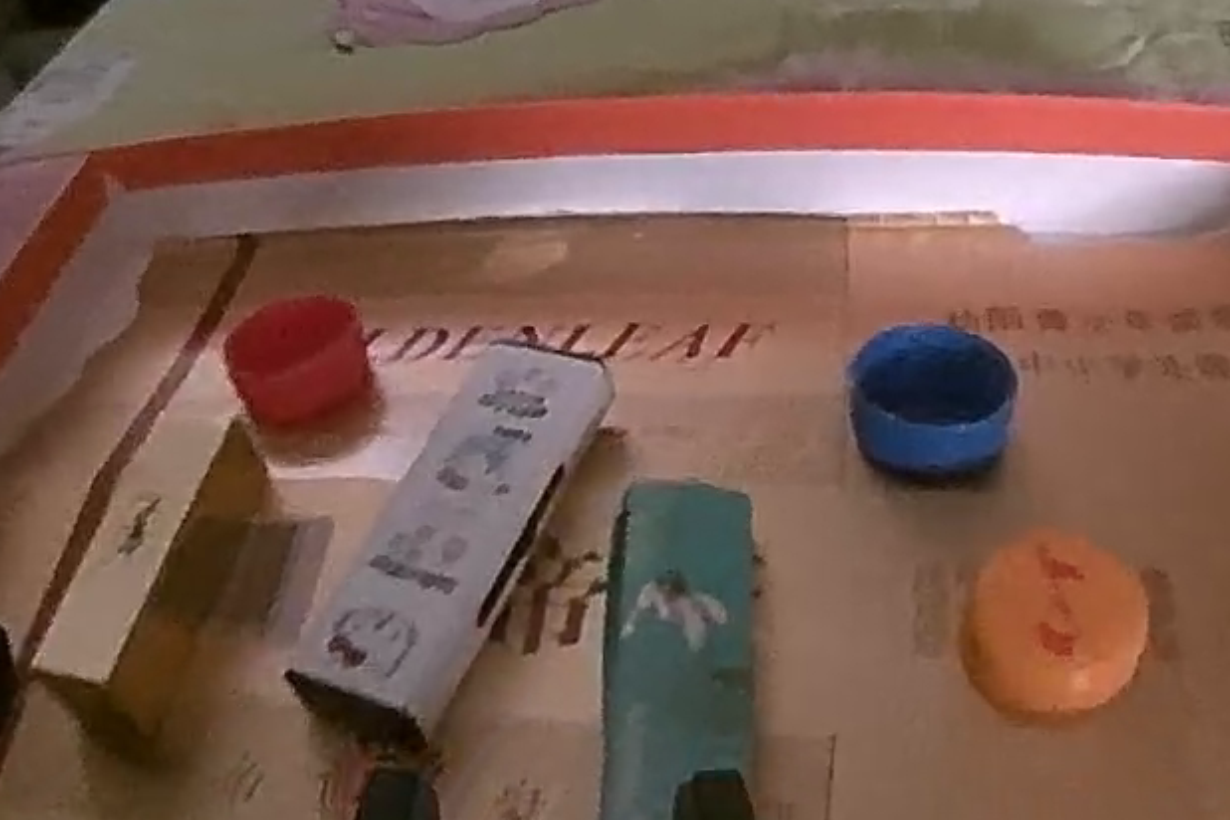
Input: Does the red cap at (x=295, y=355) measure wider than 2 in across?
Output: no
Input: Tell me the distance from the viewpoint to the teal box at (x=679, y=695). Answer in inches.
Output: 7.0 in
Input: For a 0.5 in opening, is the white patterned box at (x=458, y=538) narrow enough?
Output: no
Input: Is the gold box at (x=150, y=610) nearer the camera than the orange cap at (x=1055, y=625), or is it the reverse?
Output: the orange cap
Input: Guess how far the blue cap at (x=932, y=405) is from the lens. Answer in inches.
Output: 8.4 in
